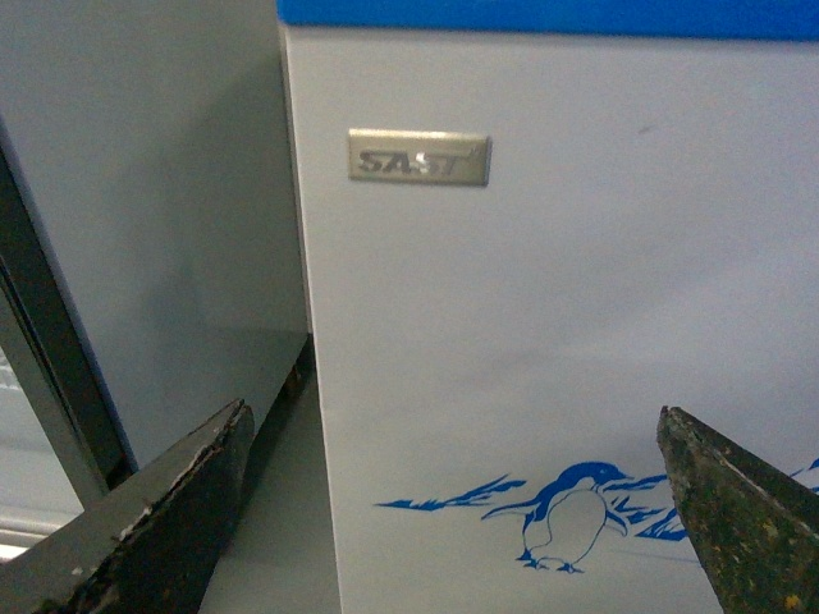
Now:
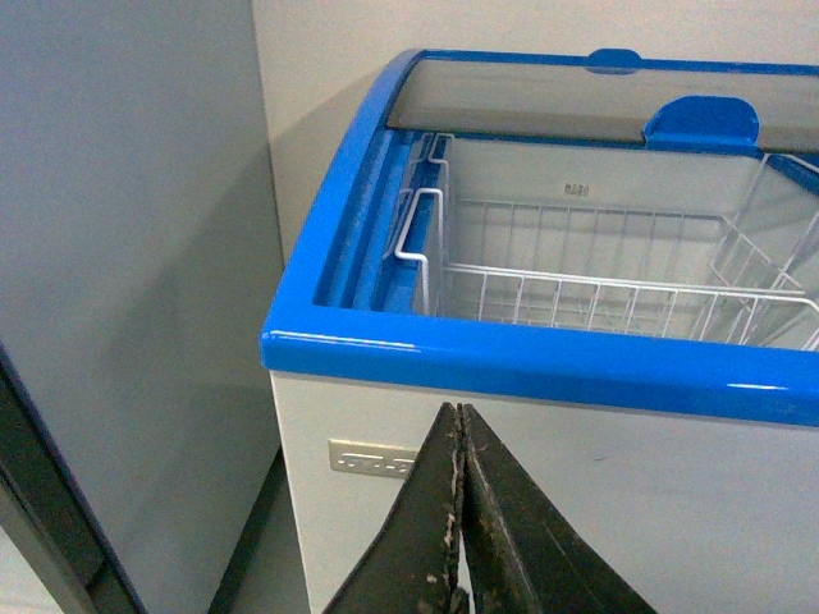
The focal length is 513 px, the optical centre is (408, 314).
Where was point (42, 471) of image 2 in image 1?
[91, 399]
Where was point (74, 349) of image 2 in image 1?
[119, 293]
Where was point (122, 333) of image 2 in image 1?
[158, 285]
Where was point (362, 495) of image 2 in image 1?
[381, 388]
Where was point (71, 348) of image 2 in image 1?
[116, 292]
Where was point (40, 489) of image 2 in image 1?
[89, 415]
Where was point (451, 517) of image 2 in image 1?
on the gripper
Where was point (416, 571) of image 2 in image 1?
on the gripper
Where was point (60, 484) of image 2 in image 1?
[105, 414]
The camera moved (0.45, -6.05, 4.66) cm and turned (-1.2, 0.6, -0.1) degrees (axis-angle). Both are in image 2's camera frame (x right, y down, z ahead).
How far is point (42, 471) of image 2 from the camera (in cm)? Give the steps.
Same point in image 1: (91, 399)
Lens distortion: small
Without the rotation = (91, 399) rotated by (1.2, -0.6, 0.1) degrees = (84, 388)
Disparity in y = 388 − 471 = -83 px
Pixels from centre = 388 − 314 = 74 px
Depth = (focal length × move down − pixels from centre × move ahead) / disparity = (513 × (-6.05) − 74 × 4.66) / (-83) = (-3103.65 − 344.84) / (-83) = -3448.49 / (-83) = 41.5 cm
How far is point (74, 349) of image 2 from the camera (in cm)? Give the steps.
Same point in image 1: (119, 293)
Lens distortion: small
Without the rotation = (119, 293) rotated by (1.2, -0.6, 0.1) degrees = (112, 282)
Disparity in y = 282 − 349 = -67 px
Pixels from centre = 282 − 314 = -32 px
Depth = (focal length × move down − pixels from centre × move ahead) / disparity = (513 × (-6.05) − (-32) × 4.66) / (-67) = (-3103.65 − (-149.12)) / (-67) = -2954.53 / (-67) = 44.1 cm
